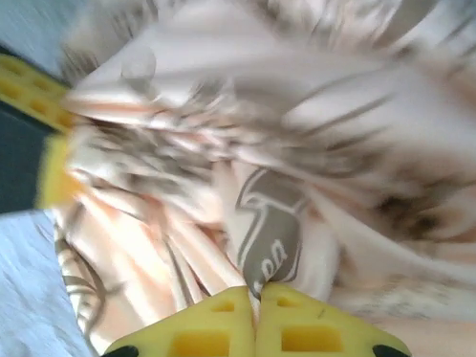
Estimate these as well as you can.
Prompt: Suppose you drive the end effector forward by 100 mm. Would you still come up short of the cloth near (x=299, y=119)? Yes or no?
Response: no

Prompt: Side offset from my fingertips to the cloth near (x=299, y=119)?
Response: 0.016 m to the right or so.

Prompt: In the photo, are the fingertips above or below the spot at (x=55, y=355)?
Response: The fingertips appear above the spot at (x=55, y=355) in the photo.

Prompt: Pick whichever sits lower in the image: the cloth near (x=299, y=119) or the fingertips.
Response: In the image, the fingertips appear lower than the cloth near (x=299, y=119).

